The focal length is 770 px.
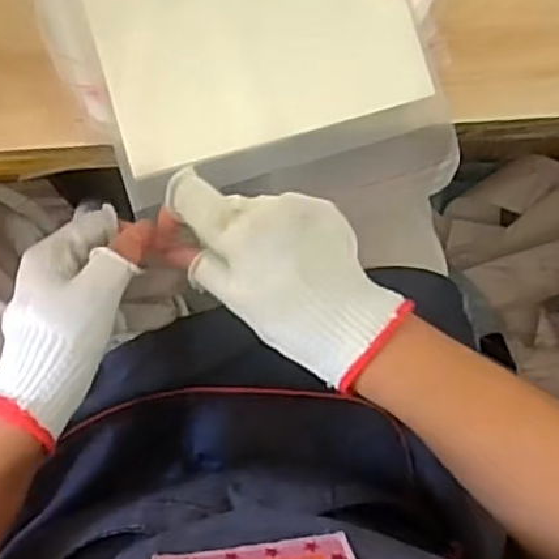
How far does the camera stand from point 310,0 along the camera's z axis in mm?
460

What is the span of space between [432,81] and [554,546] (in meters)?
0.265

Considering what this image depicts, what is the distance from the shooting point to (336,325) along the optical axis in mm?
400

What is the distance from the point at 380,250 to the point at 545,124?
5.37 inches

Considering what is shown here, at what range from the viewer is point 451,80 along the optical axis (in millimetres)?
468

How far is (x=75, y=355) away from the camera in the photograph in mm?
401

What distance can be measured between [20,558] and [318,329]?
0.219m

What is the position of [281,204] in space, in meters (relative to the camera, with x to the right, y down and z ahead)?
(0.001, -0.040, 0.409)

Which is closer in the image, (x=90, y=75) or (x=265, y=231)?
(x=265, y=231)

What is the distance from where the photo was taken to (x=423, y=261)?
0.573 metres

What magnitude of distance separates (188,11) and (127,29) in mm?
38

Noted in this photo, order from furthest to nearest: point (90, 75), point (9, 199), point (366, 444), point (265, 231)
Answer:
point (9, 199) > point (366, 444) > point (90, 75) > point (265, 231)

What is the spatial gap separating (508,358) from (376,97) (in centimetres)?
80.1

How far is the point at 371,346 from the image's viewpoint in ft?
1.301

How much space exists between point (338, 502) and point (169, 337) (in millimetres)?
154

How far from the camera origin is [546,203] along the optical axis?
1193 millimetres

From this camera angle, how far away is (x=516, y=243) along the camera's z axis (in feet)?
3.966

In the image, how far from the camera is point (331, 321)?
400 mm

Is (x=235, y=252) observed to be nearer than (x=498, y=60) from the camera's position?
Yes

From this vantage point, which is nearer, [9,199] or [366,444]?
[366,444]

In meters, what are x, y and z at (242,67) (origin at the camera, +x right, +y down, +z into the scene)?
(-0.022, -0.125, 0.457)

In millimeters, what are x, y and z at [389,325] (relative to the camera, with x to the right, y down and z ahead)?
(57, 24, 401)

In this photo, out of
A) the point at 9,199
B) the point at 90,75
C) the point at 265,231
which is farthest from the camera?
the point at 9,199
